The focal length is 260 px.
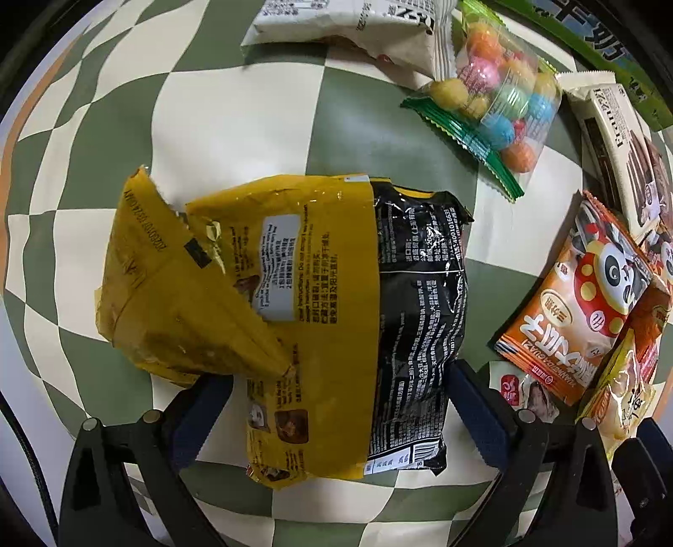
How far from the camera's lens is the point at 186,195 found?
0.11 m

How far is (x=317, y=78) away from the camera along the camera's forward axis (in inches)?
3.96

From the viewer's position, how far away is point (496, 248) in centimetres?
12.3

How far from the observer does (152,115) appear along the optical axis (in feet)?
0.31

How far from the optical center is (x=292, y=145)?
0.11 metres

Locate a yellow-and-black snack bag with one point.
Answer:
[337, 295]

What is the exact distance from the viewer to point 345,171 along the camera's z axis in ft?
0.37

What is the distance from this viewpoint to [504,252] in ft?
0.40
